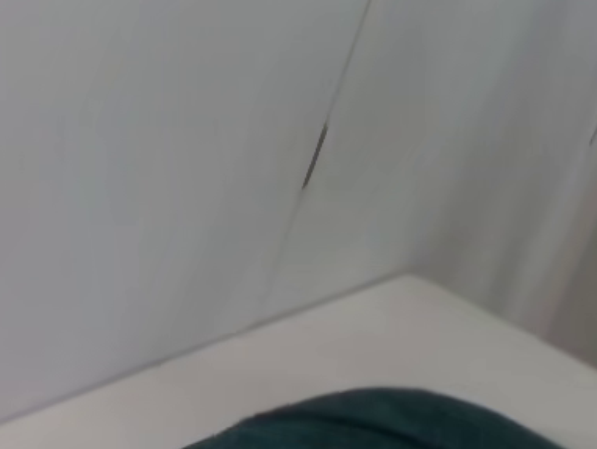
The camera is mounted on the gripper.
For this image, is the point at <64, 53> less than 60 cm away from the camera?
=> yes
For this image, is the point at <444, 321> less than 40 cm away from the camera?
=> no
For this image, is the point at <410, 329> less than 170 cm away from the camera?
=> yes
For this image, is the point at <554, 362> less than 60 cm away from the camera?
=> no
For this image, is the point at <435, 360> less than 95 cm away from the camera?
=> yes
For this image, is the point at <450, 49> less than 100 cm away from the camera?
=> yes
